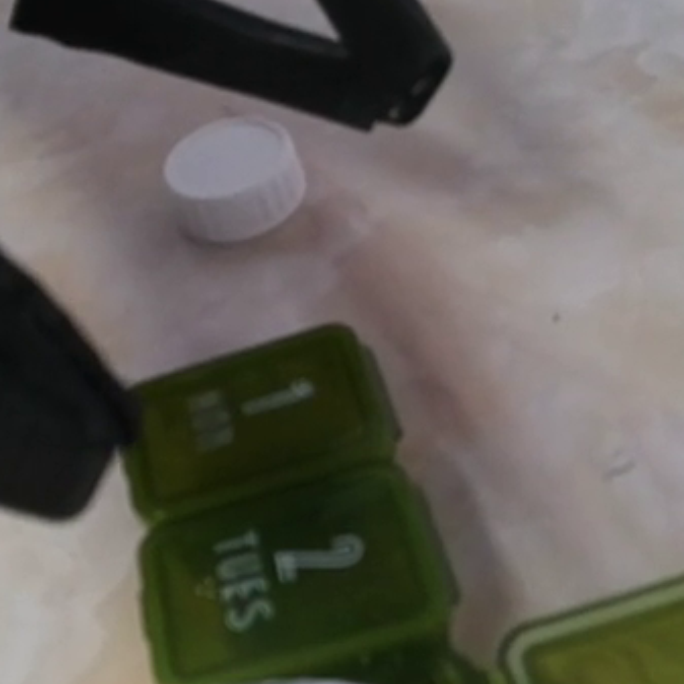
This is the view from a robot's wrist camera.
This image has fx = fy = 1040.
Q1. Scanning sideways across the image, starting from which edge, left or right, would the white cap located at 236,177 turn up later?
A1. Right.

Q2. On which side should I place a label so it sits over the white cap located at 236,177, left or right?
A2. Left.

